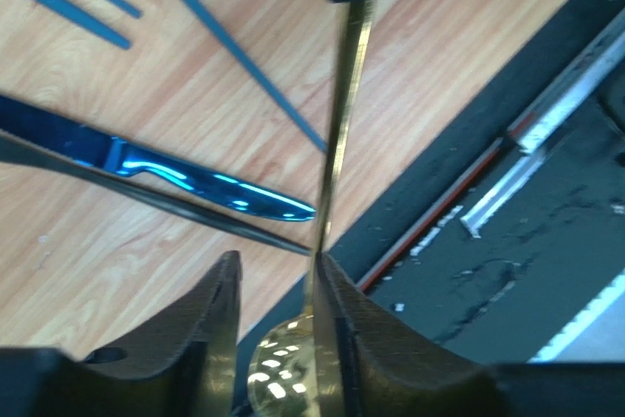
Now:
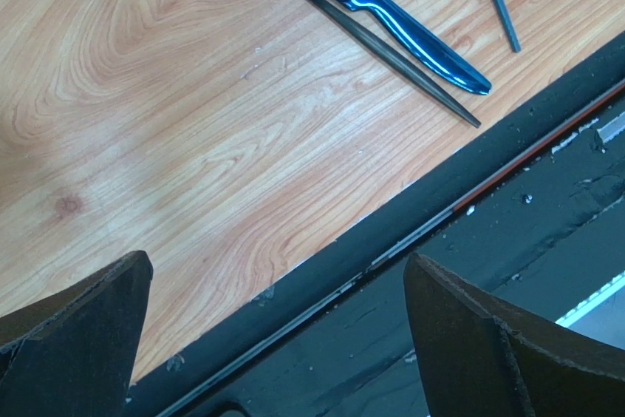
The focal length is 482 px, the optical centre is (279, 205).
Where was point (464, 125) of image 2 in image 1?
[297, 254]
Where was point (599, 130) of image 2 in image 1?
[464, 218]
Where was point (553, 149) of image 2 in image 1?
[414, 251]
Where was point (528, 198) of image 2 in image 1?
[399, 306]
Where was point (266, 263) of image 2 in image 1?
out of view
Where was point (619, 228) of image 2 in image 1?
[519, 313]
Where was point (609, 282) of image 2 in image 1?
hidden
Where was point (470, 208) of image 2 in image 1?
hidden
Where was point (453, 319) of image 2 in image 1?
on the gripper
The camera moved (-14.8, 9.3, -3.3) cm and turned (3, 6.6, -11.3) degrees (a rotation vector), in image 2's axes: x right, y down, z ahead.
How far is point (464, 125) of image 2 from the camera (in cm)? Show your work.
Same point in image 1: (297, 254)
Lens distortion: small
Without the rotation = (297, 254) rotated by (-3, -6.6, 11.3) degrees = (229, 277)
Shift in x = 229 - 464 = -235 px
Pixels from centre = 229 - 279 = -50 px
Depth = (focal length * move right - pixels from centre * move ahead) / shift = (482 * (-14.8) - (-50) * (-3.3)) / (-235) = (-7133.6 - 165) / (-235) = -7298.6 / (-235) = 31.1 cm
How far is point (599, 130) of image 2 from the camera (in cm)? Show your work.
Same point in image 1: (464, 218)
Lens distortion: small
Without the rotation = (464, 218) rotated by (-3, -6.6, 11.3) degrees = (395, 272)
Shift in x = 395 - 599 = -204 px
Pixels from centre = 395 - 279 = 116 px
Depth = (focal length * move right - pixels from centre * move ahead) / shift = (482 * (-14.8) - 116 * (-3.3)) / (-204) = (-7133.6 - (-382.8)) / (-204) = -6750.8 / (-204) = 33.1 cm
